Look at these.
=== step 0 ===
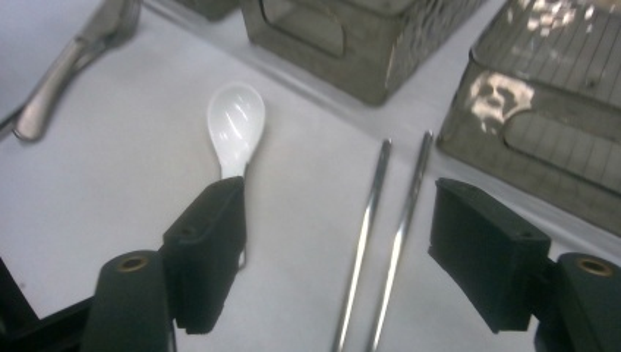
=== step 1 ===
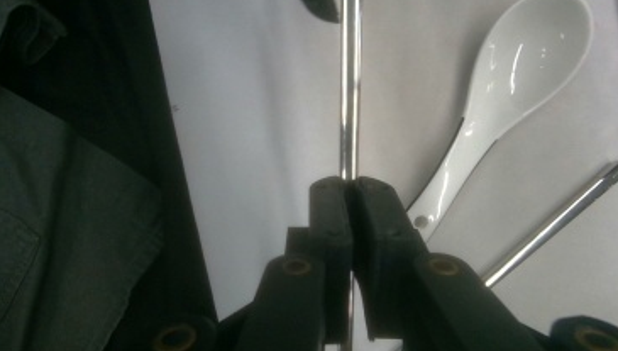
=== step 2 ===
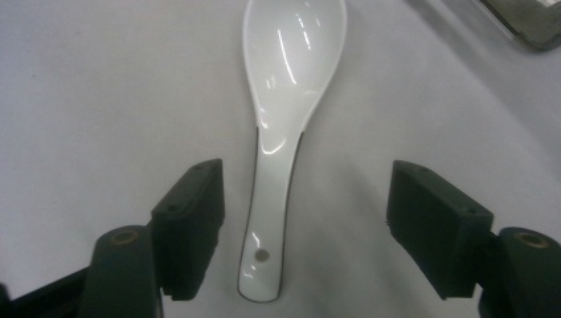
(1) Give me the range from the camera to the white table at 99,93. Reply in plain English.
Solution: The depth at the white table at 99,93 is 13.5 cm.
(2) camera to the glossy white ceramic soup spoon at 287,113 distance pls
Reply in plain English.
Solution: From the viewpoint of this photo, the glossy white ceramic soup spoon at 287,113 is 11.7 cm away.
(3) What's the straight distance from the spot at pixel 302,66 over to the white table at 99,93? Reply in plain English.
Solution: The real-world distance between the spot at pixel 302,66 and the white table at 99,93 is approximately 9.6 cm.
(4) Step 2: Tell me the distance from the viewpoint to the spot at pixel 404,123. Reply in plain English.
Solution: In camera coordinates, the spot at pixel 404,123 has a depth of 12.6 cm.
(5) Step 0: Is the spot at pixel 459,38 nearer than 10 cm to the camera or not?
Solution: No.
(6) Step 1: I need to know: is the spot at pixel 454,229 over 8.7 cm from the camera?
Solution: Yes.
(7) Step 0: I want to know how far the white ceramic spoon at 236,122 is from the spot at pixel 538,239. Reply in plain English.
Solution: The 3D distance between the white ceramic spoon at 236,122 and the spot at pixel 538,239 comes to 20.2 cm.
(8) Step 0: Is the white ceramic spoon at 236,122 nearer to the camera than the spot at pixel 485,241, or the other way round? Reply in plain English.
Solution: Of the spot at pixel 485,241 and the white ceramic spoon at 236,122, the lower depth value goes to the spot at pixel 485,241.
